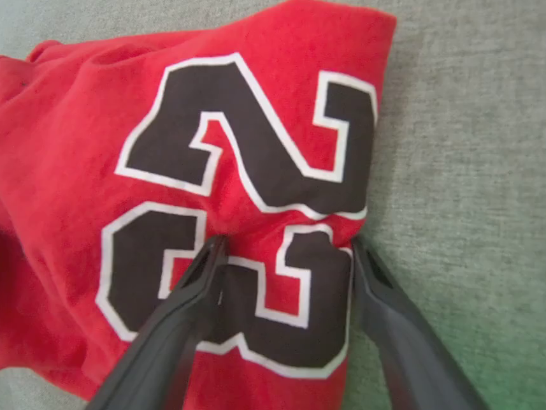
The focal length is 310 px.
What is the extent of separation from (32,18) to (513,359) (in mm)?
343

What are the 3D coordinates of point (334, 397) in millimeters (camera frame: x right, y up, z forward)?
(18, -55, 89)

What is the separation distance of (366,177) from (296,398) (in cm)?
6.5

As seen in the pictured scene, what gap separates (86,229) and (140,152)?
28 millimetres

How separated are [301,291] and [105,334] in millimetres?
61

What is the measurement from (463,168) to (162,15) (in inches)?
6.24

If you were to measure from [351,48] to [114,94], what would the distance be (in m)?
0.080

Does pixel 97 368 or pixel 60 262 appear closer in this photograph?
pixel 60 262

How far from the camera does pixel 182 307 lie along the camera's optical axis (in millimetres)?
77

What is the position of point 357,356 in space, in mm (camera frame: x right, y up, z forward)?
(26, -46, 94)

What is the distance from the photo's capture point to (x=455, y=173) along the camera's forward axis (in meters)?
0.087

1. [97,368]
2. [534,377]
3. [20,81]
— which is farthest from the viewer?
[20,81]

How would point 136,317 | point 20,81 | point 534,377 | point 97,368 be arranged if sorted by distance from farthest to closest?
point 20,81, point 97,368, point 136,317, point 534,377

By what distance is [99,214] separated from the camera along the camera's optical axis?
0.314 ft

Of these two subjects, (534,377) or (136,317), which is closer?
(534,377)

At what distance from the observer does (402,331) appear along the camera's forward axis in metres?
0.068

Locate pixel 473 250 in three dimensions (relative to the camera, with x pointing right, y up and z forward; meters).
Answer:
(0.055, -0.013, 0.083)

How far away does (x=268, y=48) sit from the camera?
0.297 feet

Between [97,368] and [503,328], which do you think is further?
[97,368]

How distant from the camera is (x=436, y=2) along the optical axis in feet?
0.328

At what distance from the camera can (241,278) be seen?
0.096 m

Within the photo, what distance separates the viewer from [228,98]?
95mm

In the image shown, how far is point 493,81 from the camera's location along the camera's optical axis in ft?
0.286
